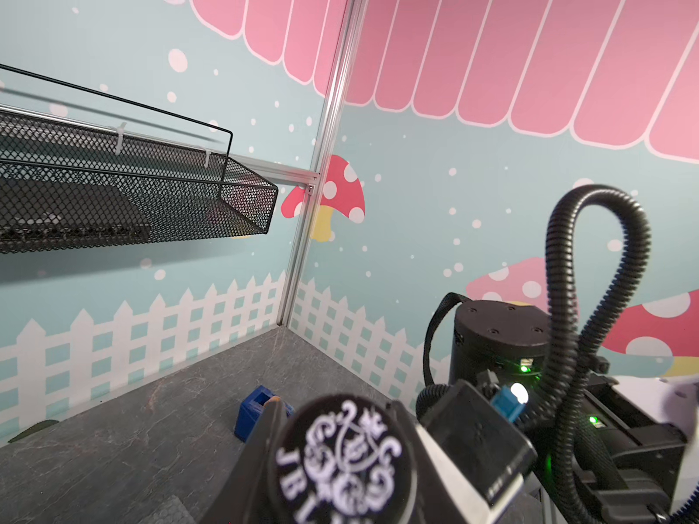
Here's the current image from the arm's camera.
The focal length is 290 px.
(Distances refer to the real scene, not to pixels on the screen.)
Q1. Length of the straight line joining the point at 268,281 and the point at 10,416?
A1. Approximately 52.8 centimeters.

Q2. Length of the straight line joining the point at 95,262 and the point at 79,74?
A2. Approximately 25.7 centimeters.

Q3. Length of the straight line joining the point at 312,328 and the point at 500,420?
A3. Approximately 82.9 centimeters.

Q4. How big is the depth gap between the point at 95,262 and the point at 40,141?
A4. Approximately 12.6 centimeters.

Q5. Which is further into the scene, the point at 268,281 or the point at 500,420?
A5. The point at 268,281.

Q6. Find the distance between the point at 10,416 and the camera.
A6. Approximately 41.6 centimeters.

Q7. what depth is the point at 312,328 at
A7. Approximately 91.0 centimeters.

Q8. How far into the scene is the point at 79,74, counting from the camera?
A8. Approximately 36.5 centimeters.

